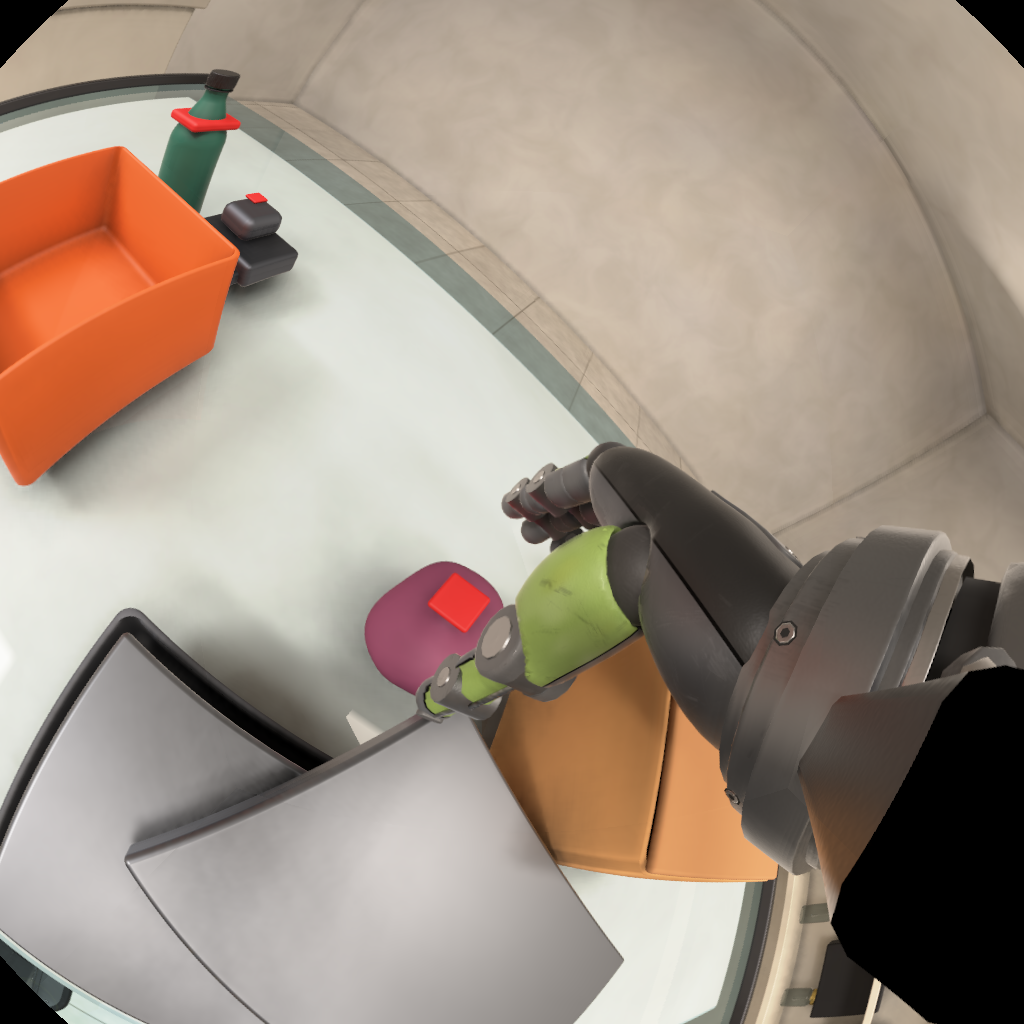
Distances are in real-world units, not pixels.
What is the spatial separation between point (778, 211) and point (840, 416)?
5.660 feet

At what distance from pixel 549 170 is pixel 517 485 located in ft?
10.174

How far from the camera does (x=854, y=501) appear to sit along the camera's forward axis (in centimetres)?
285.8

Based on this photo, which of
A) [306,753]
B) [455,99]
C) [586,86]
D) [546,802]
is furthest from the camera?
[455,99]

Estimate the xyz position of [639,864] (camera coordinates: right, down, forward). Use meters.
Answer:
(0.055, 0.152, 0.123)

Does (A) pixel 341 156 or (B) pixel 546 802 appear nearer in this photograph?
(B) pixel 546 802

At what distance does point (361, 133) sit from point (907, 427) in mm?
5255

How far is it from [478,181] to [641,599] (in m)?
3.343

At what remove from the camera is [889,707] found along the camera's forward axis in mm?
14

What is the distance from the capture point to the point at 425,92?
6.086 ft

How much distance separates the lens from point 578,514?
184 mm

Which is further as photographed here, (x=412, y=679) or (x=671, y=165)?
(x=671, y=165)

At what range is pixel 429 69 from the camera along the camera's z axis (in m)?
1.705

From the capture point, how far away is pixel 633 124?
5.789ft

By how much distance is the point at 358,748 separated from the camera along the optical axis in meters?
0.133

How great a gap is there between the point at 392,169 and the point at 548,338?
1991mm

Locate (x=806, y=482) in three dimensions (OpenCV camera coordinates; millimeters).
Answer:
(2693, -270, 3057)

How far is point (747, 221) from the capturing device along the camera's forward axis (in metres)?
1.969

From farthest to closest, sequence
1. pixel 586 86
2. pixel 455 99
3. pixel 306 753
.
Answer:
pixel 455 99 > pixel 586 86 > pixel 306 753

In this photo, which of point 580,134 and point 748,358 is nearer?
point 580,134

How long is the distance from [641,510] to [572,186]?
10.255ft

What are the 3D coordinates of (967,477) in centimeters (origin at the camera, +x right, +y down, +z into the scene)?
(377.4, -28.6, 183.9)

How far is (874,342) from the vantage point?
208.2 cm
